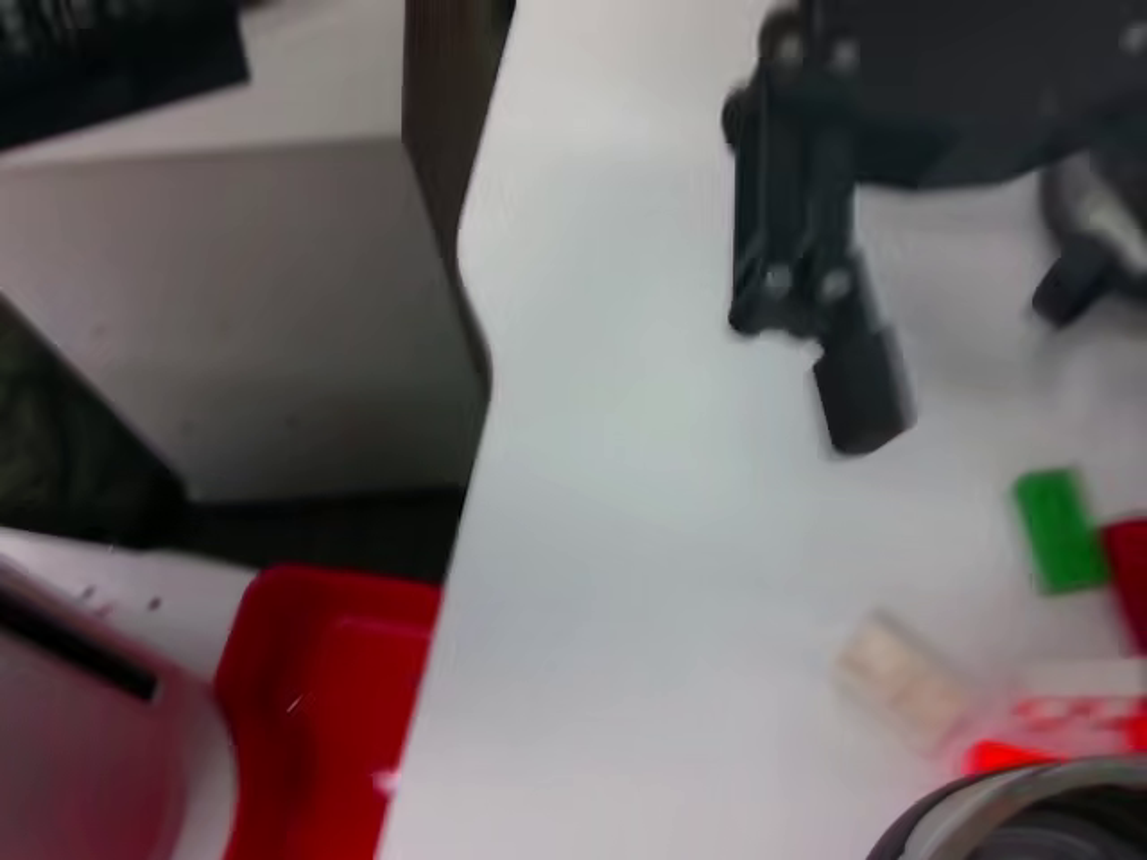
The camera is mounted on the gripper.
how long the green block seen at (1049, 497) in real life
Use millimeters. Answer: 33 mm
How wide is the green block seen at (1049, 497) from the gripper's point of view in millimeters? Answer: 17 mm
